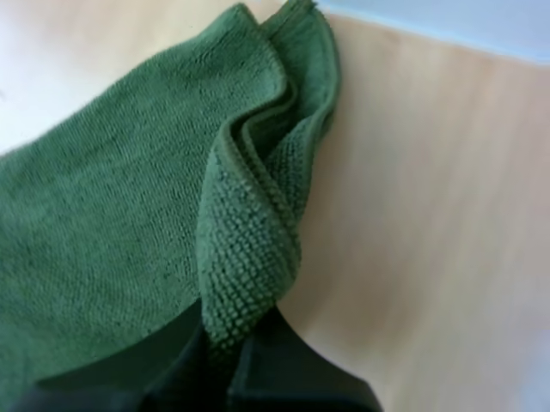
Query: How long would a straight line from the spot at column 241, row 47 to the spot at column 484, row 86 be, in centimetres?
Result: My estimate is 11.6 cm.
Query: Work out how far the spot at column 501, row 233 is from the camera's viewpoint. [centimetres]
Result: 14.1 cm.
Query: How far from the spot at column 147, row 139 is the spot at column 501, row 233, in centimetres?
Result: ~17.1 cm
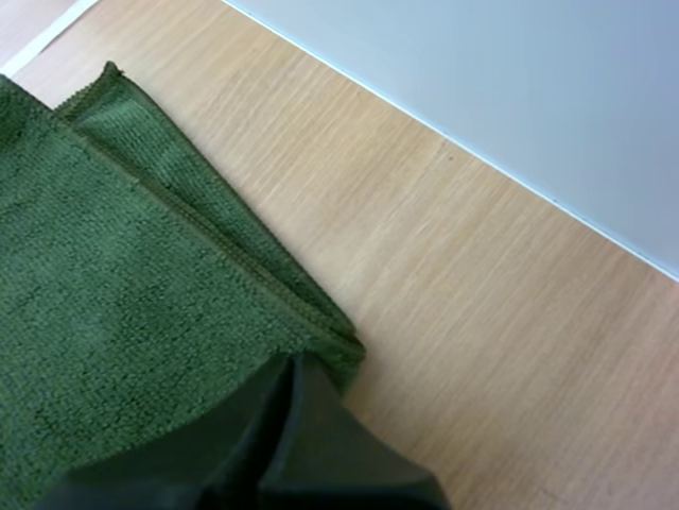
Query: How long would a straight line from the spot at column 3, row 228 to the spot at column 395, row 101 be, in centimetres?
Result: My estimate is 16.3 cm.
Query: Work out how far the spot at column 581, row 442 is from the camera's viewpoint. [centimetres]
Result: 11.9 cm.
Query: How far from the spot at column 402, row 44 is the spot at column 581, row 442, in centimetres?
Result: ~15.6 cm
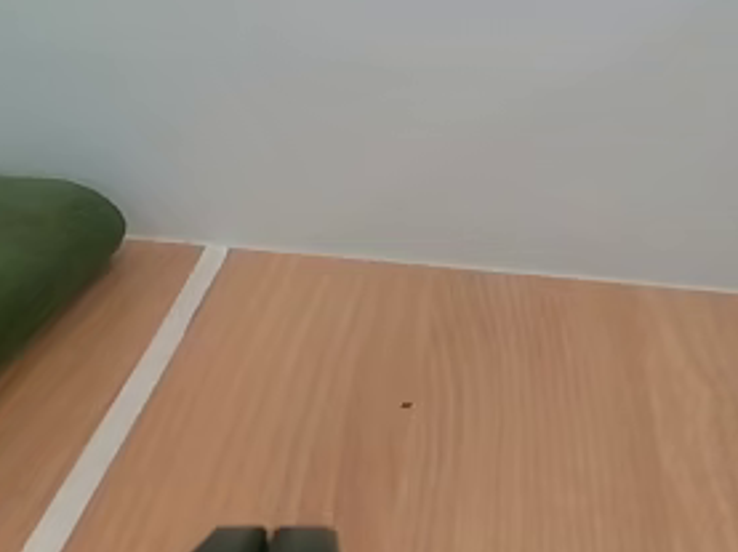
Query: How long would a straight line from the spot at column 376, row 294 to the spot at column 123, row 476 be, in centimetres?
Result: My estimate is 15.7 cm.
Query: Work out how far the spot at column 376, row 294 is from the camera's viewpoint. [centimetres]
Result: 47.2 cm.
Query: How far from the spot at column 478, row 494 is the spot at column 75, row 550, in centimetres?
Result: ~13.3 cm
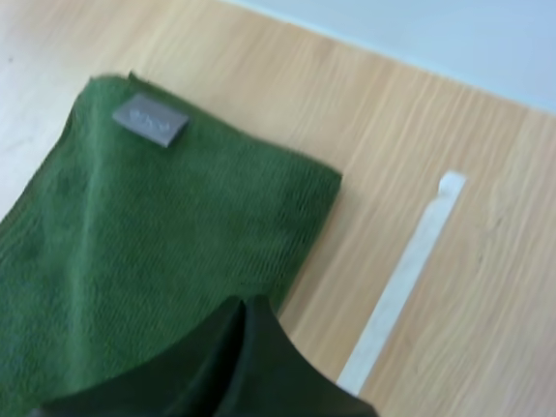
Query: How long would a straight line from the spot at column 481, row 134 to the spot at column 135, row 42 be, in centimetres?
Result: My estimate is 24.3 cm.
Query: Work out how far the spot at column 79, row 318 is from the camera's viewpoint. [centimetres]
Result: 20.5 cm.
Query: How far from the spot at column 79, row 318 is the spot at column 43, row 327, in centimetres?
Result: ~3.2 cm
